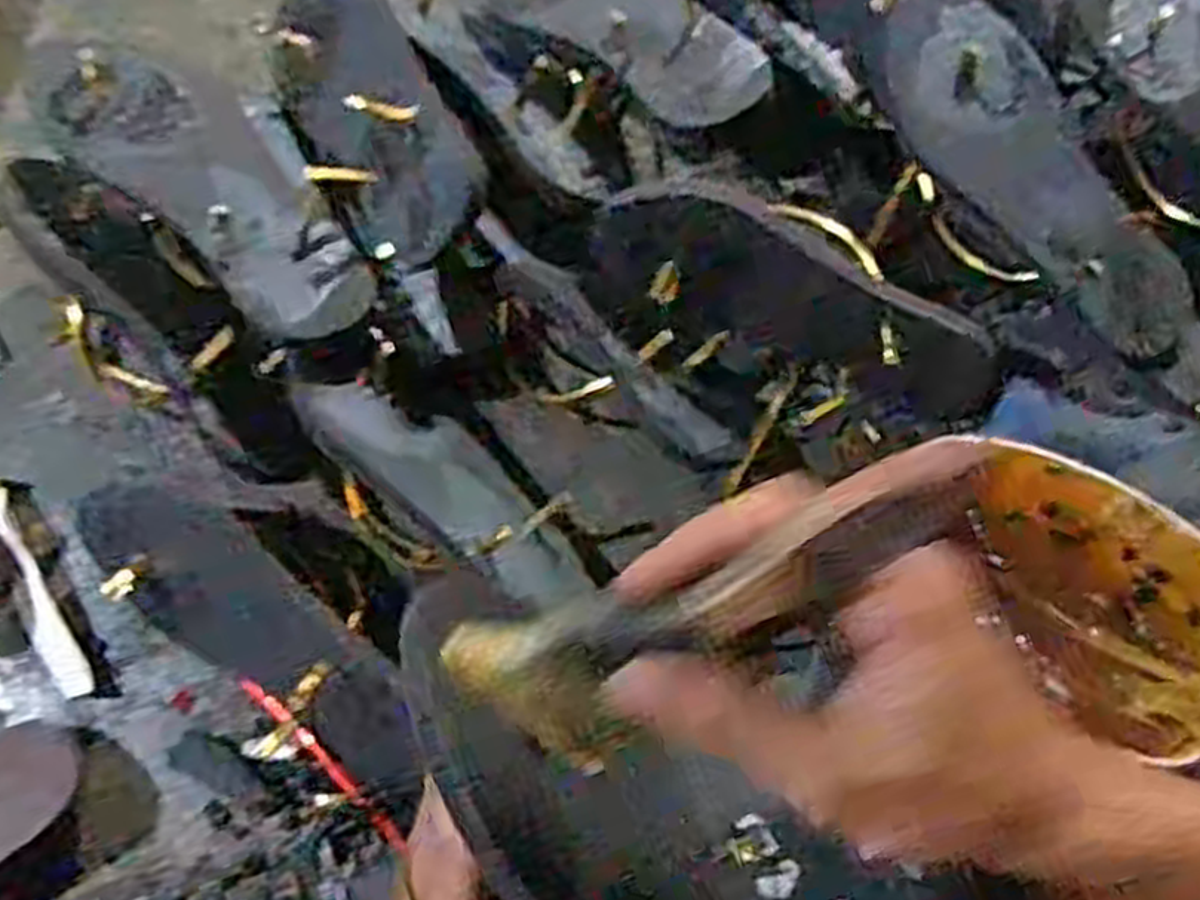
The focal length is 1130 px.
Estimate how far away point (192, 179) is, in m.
0.595
